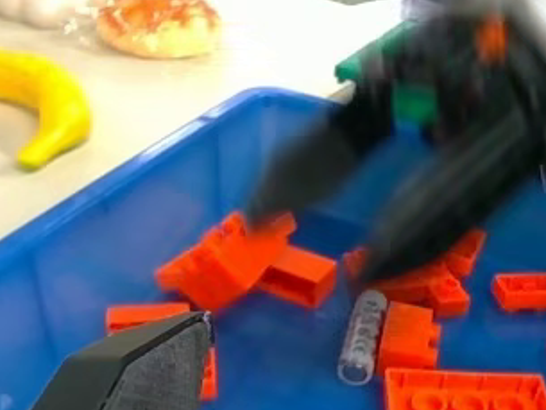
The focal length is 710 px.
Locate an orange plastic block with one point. [409, 337]
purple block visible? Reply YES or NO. NO.
